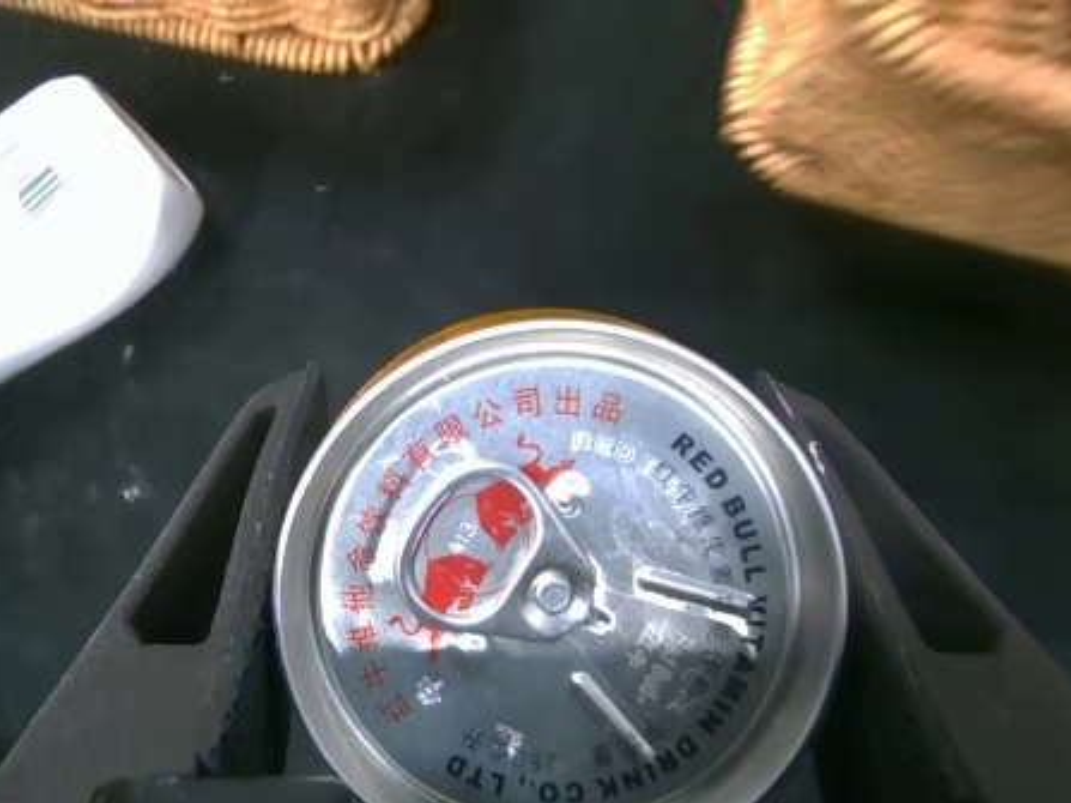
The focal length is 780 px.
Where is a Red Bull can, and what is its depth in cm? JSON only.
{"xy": [561, 598], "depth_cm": 9.1}
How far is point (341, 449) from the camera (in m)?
0.09
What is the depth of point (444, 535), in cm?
9.2
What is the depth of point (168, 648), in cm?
8.3
